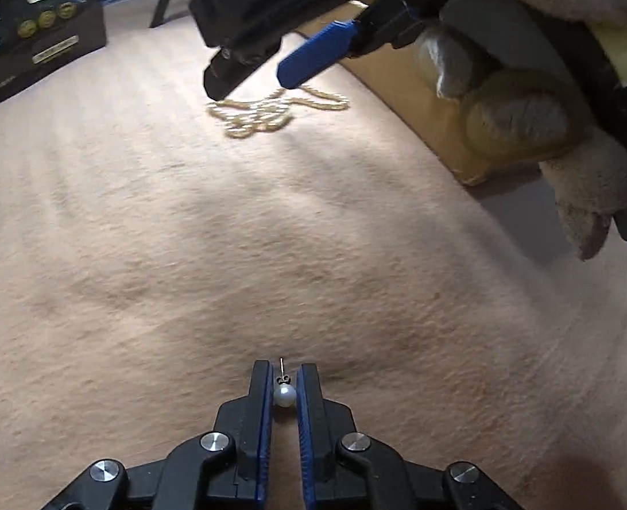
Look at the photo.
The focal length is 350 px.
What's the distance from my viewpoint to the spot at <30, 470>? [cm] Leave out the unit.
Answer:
7.9
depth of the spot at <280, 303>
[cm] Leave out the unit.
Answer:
13.5
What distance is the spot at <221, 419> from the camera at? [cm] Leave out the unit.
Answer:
8.7
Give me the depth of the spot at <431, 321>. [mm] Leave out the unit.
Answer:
142
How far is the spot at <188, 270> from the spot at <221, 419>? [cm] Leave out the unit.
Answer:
6.8
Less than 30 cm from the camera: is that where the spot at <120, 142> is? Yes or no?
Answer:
Yes.
